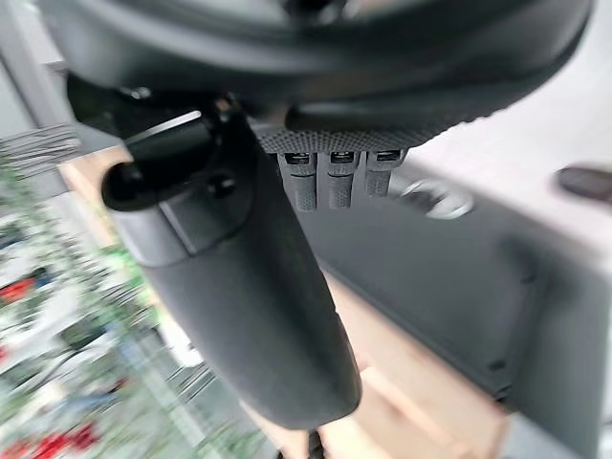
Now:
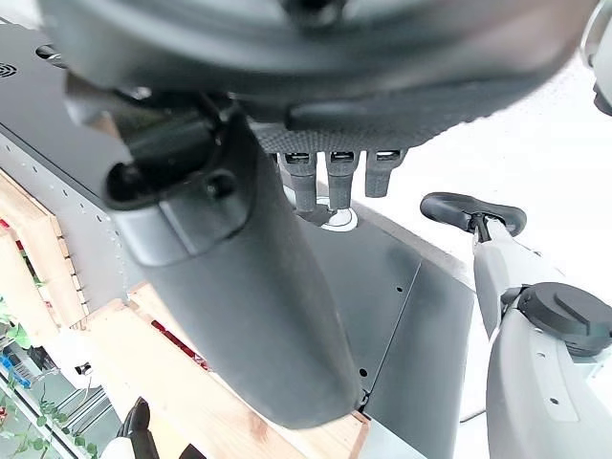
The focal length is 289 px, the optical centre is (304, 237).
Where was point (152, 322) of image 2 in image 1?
hidden
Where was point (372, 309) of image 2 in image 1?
[495, 301]
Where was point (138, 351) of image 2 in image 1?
hidden
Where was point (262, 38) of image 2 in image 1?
on the gripper
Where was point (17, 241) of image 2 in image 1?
hidden
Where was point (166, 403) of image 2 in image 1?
hidden
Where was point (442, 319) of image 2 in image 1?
[580, 315]
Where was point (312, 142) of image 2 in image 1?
on the gripper
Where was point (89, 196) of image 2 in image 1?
hidden
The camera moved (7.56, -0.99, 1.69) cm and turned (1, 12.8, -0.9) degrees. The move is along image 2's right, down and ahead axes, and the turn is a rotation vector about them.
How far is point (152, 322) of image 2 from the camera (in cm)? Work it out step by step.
Same point in image 1: hidden, so can't triangulate
Depth by eye ≈ 40.8 cm
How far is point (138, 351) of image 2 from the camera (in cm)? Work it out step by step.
Same point in image 1: hidden, so can't triangulate
Depth by eye ≈ 37.7 cm
